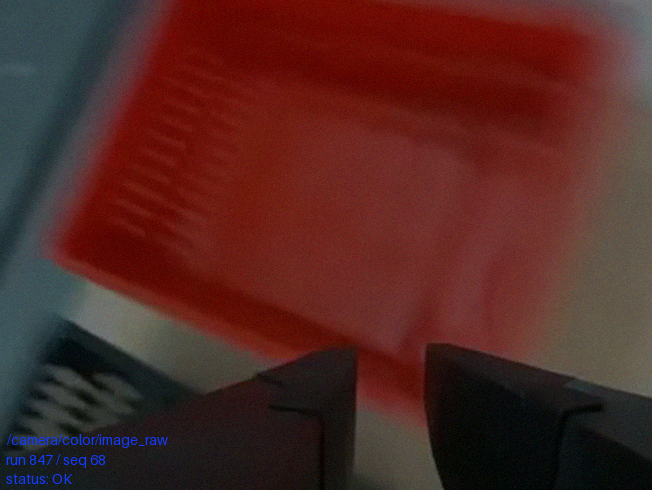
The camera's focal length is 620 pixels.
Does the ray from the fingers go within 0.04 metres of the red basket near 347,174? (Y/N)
Y
